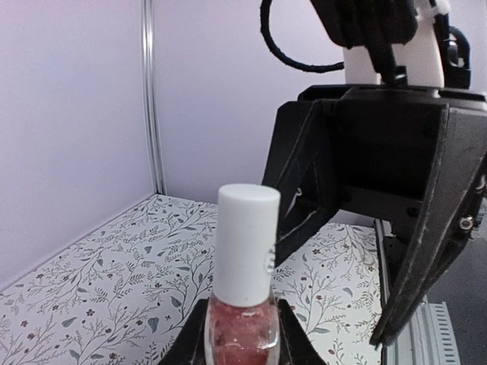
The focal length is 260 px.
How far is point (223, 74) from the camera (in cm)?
69.8
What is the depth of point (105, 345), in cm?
30.8
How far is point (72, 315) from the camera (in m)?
0.351
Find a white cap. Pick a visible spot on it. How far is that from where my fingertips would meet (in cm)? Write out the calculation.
Where the fingertips would meet: at (241, 310), depth ≈ 9.4 cm
White cap: at (247, 207), depth ≈ 5.8 cm
Forward = object depth − fingertip depth = 5.8 − 9.4 = -3.6 cm
Right of the fingertips ≈ 0.1 cm
Down from the fingertips ≈ -4.5 cm
Distance = √(forward² + right² + down²) = √((-3.6)² + 0.1² + (-4.5)²) = 5.8 cm
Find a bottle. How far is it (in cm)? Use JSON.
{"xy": [242, 315], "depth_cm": 6.2}
